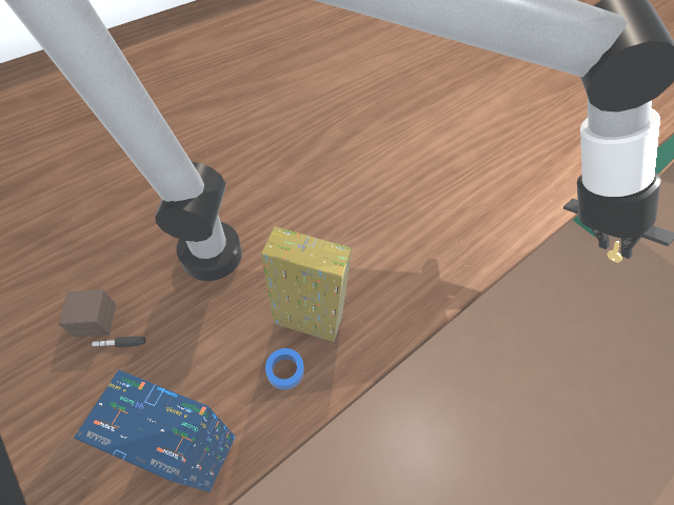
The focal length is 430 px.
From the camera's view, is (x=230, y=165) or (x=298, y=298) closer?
(x=298, y=298)

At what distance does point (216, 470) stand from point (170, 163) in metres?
0.342

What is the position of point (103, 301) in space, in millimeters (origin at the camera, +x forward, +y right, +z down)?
(555, -304, 64)

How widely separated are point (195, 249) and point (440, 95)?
0.595 m

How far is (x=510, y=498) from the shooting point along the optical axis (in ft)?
4.181

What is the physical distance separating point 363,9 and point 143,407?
0.375 metres

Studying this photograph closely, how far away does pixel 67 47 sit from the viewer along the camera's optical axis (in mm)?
337

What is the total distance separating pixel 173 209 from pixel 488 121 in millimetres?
634

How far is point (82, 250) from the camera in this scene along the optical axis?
2.085 ft

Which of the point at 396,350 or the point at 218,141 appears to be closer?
the point at 396,350

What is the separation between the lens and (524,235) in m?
0.693

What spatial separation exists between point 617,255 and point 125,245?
68.8cm

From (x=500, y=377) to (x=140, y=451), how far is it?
1361 mm

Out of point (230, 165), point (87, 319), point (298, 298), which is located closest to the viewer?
point (298, 298)

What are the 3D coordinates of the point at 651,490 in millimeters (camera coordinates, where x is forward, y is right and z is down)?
(1304, 965, 732)

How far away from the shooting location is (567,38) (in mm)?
340

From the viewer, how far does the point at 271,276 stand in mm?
470

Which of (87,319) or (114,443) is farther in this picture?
(87,319)

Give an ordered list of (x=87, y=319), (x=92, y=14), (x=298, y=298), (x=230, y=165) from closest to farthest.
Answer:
(x=92, y=14), (x=298, y=298), (x=87, y=319), (x=230, y=165)

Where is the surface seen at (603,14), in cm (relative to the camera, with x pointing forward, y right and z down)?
(34.5, 21.7, -19.4)

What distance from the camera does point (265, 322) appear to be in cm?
58.9

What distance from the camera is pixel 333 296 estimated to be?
0.464m

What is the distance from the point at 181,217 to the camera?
1.636 ft
